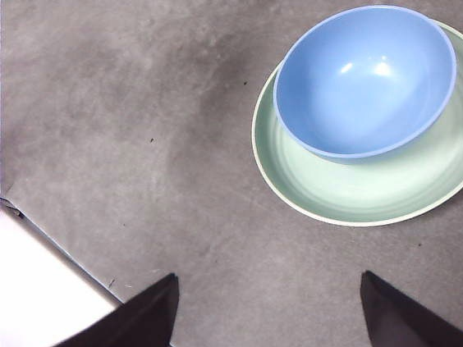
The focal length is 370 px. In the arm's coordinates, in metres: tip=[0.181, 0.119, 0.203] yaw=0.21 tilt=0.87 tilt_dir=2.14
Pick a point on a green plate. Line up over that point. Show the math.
Green plate: at (391, 188)
Spot straight below the gripper: (361, 331)
Offset right in the image ≈ 0.036 m
Offset up in the image ≈ 0.112 m
Image right, in the arm's axes = (cos(yaw), sin(yaw)) = (cos(0.21), sin(0.21)) = (0.978, 0.208)
Image up, in the arm's axes = (-sin(yaw), cos(yaw)) = (-0.208, 0.978)
Move = offset right · image right + offset up · image up = 0.036 · (0.978, 0.208) + 0.112 · (-0.208, 0.978) = (0.012, 0.117) m
New position = tip + move = (0.181, 0.119) + (0.012, 0.117) = (0.193, 0.236) m
Distance to move = √(0.012² + 0.117²) = 0.118 m
Lined up to begin with (within 0.02 m)? 0.118 ≥ 0.02, so no
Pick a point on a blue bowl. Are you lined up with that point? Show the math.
Blue bowl: at (367, 78)
Spot straight below the gripper: (361, 331)
Offset right in the image ≈ 0.028 m
Offset up in the image ≈ 0.228 m
Image right, in the arm's axes = (cos(yaw), sin(yaw)) = (cos(0.21), sin(0.21)) = (0.978, 0.208)
Image up, in the arm's axes = (-sin(yaw), cos(yaw)) = (-0.208, 0.978)
Move = offset right · image right + offset up · image up = 0.028 · (0.978, 0.208) + 0.228 · (-0.208, 0.978) = (-0.020, 0.229) m
New position = tip + move = (0.181, 0.119) + (-0.020, 0.229) = (0.161, 0.348) m
Distance to move = √((-0.020)² + 0.229²) = 0.230 m
Lined up (within 0.02 m)? 0.230 ≥ 0.02, so no
